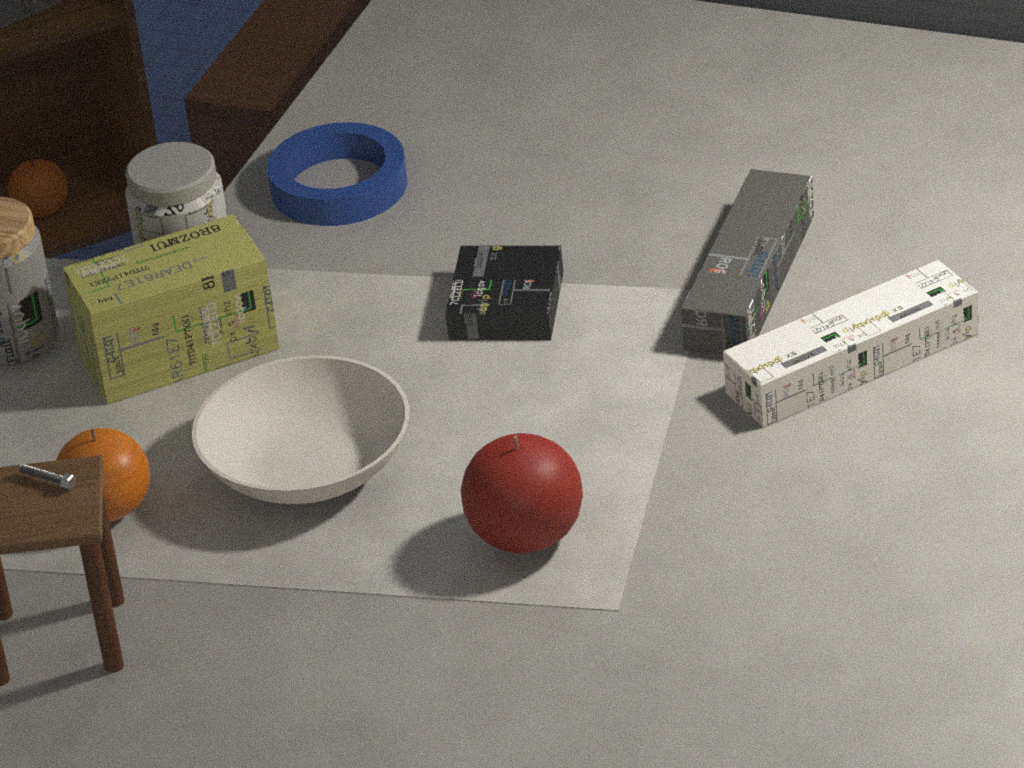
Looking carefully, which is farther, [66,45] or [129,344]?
[66,45]

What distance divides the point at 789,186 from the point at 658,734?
1.801 feet

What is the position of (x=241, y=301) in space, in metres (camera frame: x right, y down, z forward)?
(-0.192, -0.058, 2.619)

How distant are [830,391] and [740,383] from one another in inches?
2.51

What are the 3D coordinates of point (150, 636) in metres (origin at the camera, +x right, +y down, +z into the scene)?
(-0.236, 0.165, 2.417)

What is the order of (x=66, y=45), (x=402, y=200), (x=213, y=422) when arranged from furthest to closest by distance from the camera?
(x=66, y=45), (x=402, y=200), (x=213, y=422)

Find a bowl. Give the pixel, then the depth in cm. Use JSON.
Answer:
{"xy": [301, 428], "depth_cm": 257.2}

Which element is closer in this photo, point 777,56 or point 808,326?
point 808,326

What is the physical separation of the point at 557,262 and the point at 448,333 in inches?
3.83

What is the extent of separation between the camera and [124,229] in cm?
442.2

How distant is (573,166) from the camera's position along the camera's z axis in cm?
281.1

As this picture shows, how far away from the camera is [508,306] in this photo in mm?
2630

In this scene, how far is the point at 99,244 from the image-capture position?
441.2 cm

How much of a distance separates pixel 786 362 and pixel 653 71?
1.476 feet

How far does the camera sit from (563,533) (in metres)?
2.426

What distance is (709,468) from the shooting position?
2.505 meters

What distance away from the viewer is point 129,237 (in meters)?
4.418

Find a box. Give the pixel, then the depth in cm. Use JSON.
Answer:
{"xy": [505, 293], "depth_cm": 264.3}

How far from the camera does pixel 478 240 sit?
9.003ft
